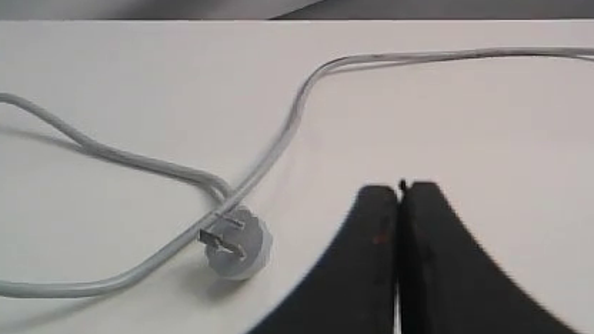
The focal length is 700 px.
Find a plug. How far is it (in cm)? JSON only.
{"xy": [237, 241], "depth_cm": 37.3}
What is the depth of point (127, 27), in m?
0.698
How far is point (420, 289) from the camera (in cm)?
8.6
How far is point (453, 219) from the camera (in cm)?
10.0
